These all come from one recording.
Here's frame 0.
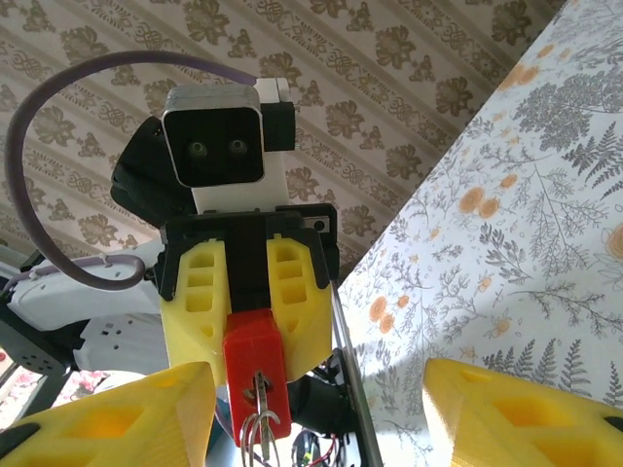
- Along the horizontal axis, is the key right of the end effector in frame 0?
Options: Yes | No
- No
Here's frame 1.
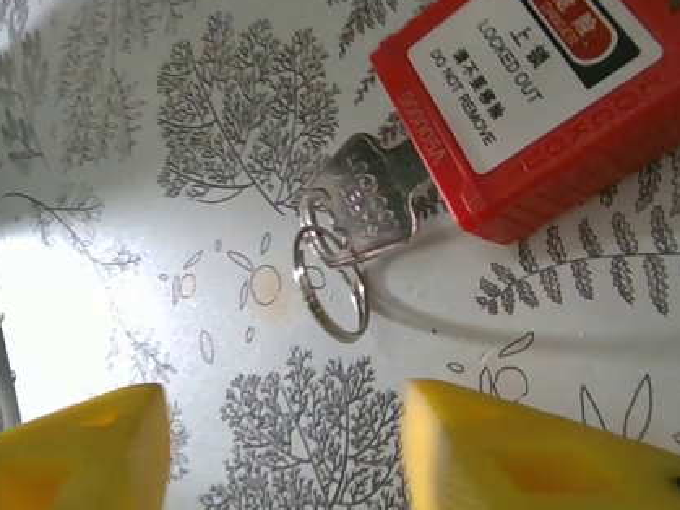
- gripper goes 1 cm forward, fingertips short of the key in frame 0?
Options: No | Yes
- Yes
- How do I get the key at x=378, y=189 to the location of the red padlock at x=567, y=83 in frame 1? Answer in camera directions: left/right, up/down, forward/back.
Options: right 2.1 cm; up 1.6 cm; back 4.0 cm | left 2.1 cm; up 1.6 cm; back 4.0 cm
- right 2.1 cm; up 1.6 cm; back 4.0 cm
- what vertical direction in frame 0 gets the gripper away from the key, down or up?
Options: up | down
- up
